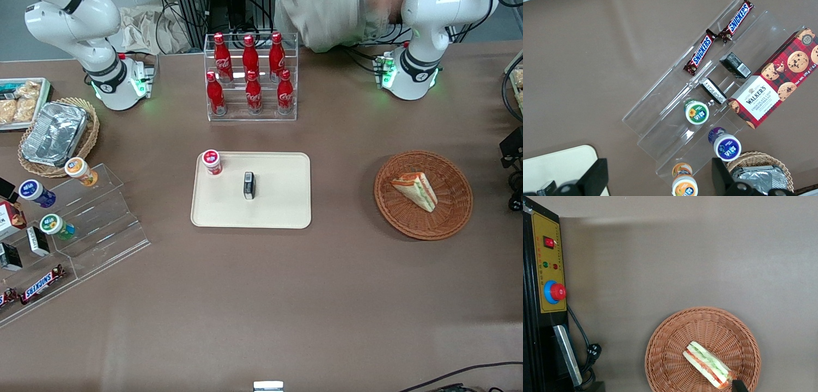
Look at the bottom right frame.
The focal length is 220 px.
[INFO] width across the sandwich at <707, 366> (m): 0.052
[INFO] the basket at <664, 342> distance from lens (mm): 581
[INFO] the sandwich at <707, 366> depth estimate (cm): 50.5
